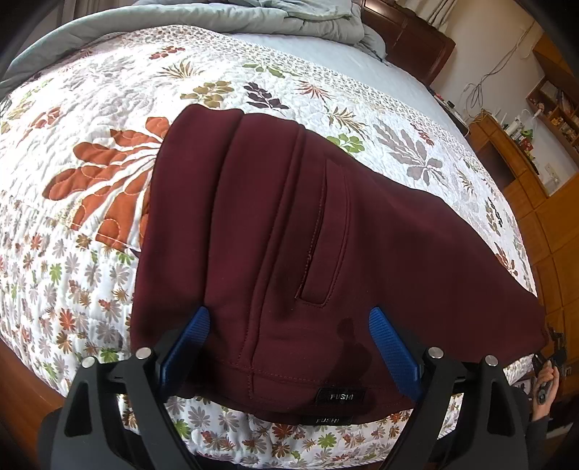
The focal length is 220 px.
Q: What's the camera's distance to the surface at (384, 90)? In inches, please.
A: 20.9in
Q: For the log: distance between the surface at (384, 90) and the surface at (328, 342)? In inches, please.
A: 29.4in
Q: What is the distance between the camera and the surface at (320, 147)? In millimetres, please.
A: 143mm
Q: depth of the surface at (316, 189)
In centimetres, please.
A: 12.5cm
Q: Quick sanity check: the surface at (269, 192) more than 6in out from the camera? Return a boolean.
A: false
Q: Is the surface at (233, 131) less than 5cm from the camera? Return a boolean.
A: false
